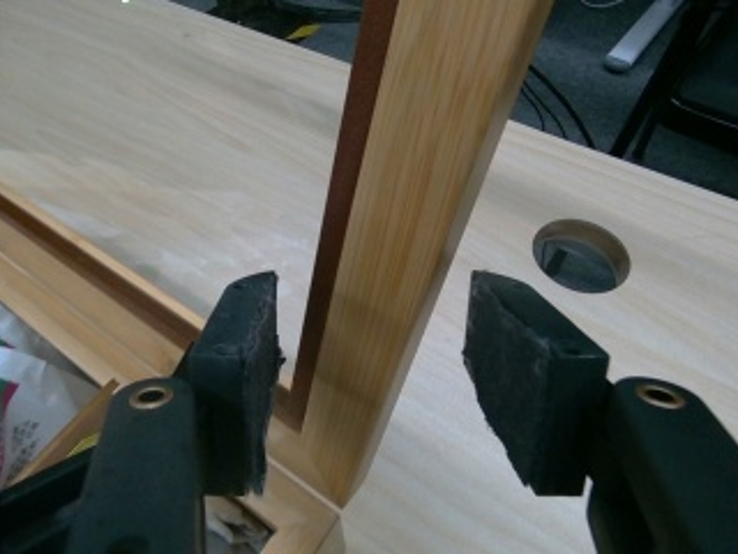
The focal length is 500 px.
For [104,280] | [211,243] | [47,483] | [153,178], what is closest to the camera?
[47,483]

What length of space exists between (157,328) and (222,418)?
3.35 inches

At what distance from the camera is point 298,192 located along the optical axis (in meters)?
0.301

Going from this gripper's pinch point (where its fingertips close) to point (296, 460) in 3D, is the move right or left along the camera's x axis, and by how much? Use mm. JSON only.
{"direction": "left", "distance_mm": 19}

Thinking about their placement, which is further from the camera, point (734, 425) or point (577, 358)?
point (734, 425)

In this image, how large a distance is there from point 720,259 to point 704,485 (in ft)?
0.893

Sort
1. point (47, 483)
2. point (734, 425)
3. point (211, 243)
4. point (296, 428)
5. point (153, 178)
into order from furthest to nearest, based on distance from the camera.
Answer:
1. point (153, 178)
2. point (211, 243)
3. point (734, 425)
4. point (296, 428)
5. point (47, 483)

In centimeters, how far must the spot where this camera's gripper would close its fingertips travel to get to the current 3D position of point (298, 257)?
16.6

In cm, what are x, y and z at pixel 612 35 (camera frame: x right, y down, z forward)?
(71.0, -70.8, 152.2)

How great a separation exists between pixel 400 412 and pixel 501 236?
0.385 ft

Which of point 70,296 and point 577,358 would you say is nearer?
point 577,358

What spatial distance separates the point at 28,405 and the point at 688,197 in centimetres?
34.2

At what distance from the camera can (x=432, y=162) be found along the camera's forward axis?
0.231 ft

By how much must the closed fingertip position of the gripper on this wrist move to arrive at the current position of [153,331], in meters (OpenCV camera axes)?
(-0.064, 0.010, 0.033)

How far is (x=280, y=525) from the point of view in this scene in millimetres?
130

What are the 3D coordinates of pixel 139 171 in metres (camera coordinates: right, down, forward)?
(-0.147, -0.067, 0.309)

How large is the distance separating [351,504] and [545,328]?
15.5cm

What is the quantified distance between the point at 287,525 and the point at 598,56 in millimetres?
1641

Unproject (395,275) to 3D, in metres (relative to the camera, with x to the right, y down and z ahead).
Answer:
(0.004, 0.000, 0.081)

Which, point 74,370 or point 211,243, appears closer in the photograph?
point 74,370

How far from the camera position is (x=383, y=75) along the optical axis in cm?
6.8

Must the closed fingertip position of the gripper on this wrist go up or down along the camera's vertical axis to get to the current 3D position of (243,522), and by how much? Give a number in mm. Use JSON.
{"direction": "down", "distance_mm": 75}

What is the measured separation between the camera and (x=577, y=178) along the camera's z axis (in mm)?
311

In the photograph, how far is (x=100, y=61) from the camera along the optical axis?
14.99 inches

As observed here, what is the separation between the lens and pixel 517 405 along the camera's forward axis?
80 millimetres

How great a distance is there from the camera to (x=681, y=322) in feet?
0.838

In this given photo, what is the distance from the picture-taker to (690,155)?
122.5 cm
